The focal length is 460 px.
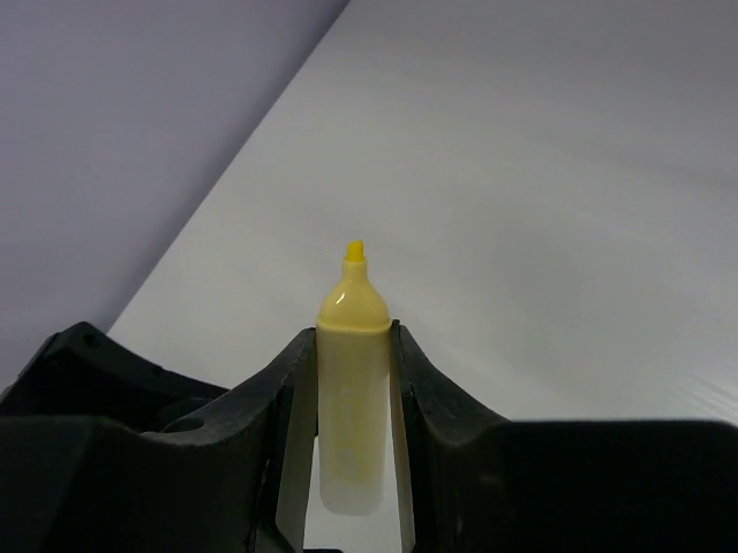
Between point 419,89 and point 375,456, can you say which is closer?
point 375,456

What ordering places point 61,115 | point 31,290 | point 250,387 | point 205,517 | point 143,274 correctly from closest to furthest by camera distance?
point 205,517
point 250,387
point 61,115
point 31,290
point 143,274

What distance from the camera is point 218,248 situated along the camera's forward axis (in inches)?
21.75

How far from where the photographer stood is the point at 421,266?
15.83 inches

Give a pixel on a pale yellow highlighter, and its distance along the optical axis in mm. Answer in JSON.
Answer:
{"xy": [351, 403], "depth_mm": 146}

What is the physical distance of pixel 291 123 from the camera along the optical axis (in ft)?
1.928

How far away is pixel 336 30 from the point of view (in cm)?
63.4

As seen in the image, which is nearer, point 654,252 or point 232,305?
point 654,252

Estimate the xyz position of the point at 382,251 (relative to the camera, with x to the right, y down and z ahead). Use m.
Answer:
(0.010, -0.026, 0.430)

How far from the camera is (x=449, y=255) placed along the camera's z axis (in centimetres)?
39.4

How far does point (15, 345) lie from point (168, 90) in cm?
35.9

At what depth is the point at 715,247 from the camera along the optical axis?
29.9 cm

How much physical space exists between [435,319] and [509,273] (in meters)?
0.069

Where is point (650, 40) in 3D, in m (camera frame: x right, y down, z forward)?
(0.240, -0.206, 0.387)

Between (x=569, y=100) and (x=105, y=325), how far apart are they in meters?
0.611

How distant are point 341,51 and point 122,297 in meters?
0.443

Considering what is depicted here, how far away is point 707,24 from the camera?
1.210 ft

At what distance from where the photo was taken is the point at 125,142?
54.0 centimetres
